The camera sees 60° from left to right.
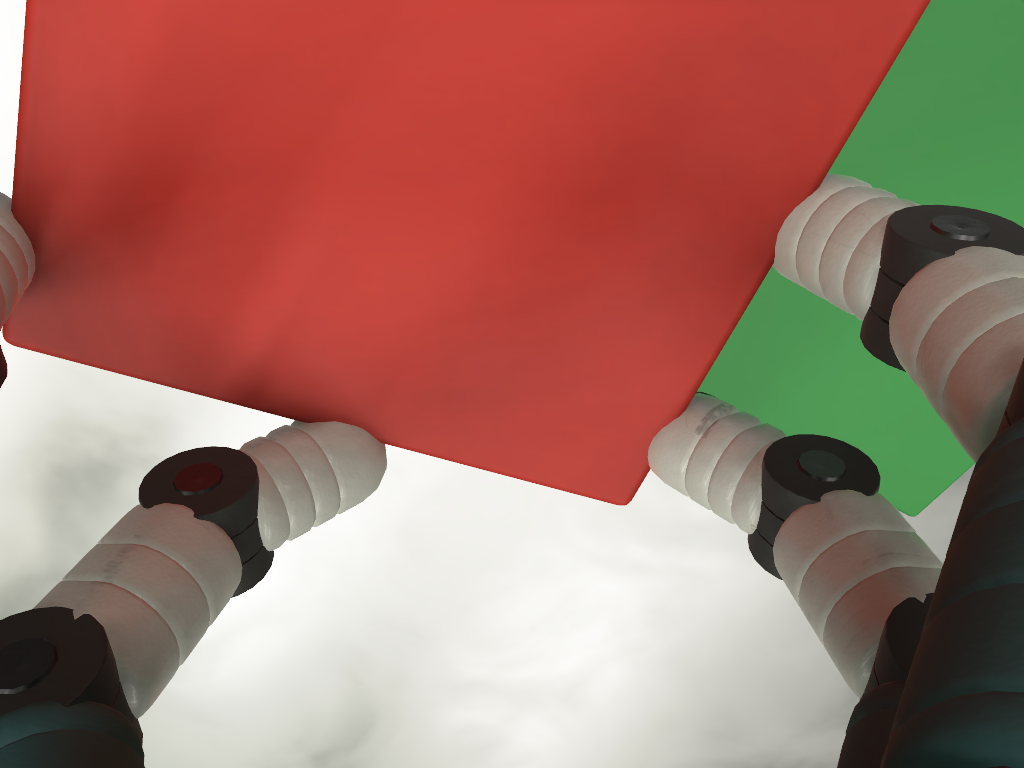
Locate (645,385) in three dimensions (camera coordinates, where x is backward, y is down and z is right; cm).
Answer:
(-13.5, 0.0, 2.0)

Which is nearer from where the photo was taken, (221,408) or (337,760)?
(221,408)

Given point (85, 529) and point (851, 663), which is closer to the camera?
point (851, 663)

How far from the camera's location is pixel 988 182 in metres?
0.195

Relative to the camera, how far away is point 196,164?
0.368 ft

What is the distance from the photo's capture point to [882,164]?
7.53 inches

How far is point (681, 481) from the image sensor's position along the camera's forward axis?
0.454ft

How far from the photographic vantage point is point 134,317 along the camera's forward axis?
0.124 meters

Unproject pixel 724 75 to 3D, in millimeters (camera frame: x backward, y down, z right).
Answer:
(-109, -38, 26)

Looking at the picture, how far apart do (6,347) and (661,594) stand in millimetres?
194

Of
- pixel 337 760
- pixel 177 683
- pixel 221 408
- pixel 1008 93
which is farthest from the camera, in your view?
pixel 337 760

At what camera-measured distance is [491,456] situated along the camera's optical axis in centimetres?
14.1

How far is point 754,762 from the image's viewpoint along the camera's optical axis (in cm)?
32.5

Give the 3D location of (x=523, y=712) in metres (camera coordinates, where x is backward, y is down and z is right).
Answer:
(-0.301, 0.112, 0.004)

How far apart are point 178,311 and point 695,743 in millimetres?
263

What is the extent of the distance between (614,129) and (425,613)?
0.639 feet

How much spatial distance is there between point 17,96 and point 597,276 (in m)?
0.136

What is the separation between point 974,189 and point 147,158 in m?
0.171

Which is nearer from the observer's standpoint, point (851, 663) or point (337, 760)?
point (851, 663)

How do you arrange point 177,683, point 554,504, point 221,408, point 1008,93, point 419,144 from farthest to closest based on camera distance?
1. point 177,683
2. point 554,504
3. point 221,408
4. point 1008,93
5. point 419,144

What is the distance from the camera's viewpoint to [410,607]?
0.271 m

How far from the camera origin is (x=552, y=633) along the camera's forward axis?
281 mm

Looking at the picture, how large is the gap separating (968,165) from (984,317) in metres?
0.123
